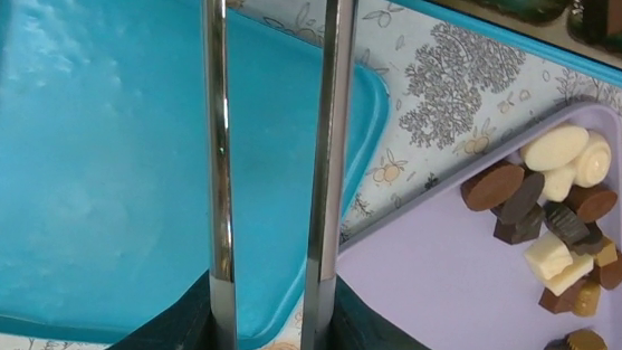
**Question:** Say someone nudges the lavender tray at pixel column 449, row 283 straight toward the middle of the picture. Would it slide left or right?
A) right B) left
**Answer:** B

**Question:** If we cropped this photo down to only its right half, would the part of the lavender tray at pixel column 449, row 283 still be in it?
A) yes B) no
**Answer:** A

